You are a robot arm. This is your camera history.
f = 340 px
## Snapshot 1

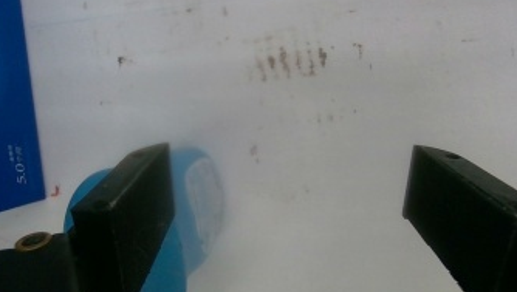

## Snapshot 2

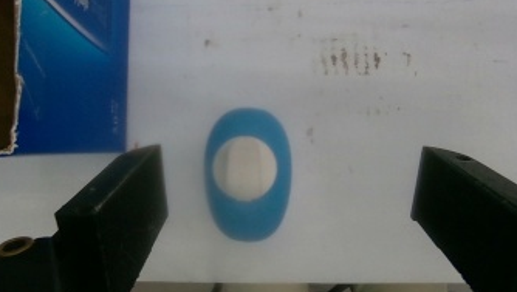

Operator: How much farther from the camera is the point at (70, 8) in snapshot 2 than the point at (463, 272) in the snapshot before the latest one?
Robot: 17.0 cm
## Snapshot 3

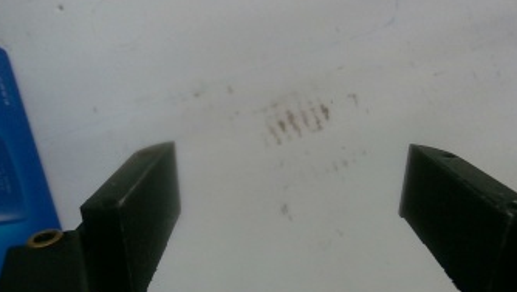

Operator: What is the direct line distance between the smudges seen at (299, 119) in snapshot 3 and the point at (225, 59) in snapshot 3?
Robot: 9.2 cm
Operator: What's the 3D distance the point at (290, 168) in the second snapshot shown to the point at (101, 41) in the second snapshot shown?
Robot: 21.7 cm
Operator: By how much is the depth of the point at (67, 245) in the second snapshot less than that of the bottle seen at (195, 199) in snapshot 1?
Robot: 23.7 cm
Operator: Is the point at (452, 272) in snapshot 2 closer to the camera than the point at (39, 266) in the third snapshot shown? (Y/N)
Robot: N
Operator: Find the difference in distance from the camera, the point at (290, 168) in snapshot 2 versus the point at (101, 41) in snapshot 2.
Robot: 5.7 cm
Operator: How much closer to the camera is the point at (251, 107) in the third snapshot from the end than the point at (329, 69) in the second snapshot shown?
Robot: 5.5 cm
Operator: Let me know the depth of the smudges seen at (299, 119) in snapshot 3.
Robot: 32.8 cm
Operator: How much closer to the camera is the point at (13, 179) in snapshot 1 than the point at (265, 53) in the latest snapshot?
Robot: 6.1 cm
